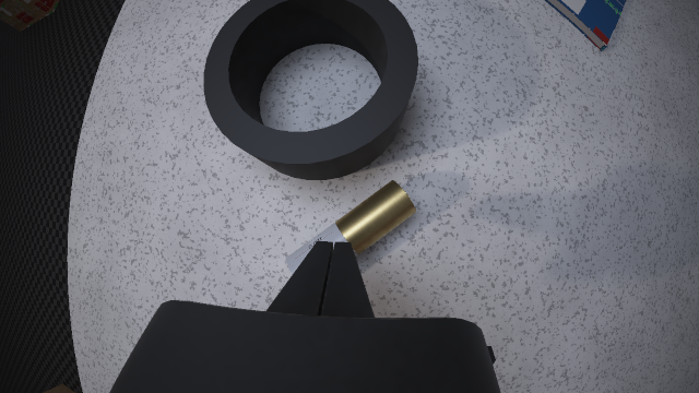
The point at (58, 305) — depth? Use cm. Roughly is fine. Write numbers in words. Ninety-one centimetres
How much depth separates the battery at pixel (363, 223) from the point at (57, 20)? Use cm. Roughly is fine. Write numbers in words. Ninety-four centimetres
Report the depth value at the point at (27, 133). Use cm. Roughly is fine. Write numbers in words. One hundred two centimetres
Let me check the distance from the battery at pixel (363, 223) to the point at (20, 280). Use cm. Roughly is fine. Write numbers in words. Two hundred one centimetres
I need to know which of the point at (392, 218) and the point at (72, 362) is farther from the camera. The point at (72, 362)
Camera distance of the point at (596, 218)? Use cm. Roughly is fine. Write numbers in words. Sixteen centimetres
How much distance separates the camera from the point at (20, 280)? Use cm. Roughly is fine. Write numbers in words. Ninety-four centimetres
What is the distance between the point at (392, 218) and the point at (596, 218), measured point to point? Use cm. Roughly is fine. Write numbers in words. Fifteen centimetres
